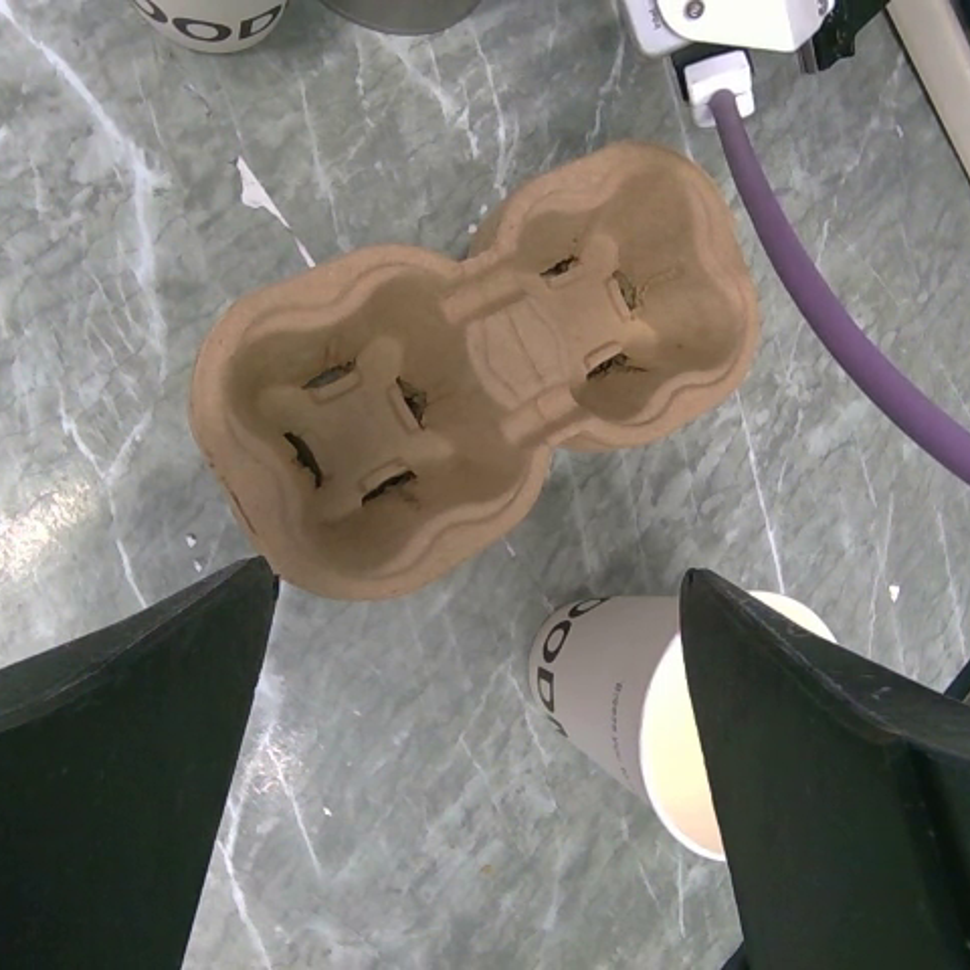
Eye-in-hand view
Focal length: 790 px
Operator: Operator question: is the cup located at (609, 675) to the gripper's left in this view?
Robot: No
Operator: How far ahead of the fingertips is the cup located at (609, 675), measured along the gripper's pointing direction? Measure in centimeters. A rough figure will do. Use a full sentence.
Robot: Depth-wise, along the approach, the cup located at (609, 675) lies in front of the fingers by 4cm.
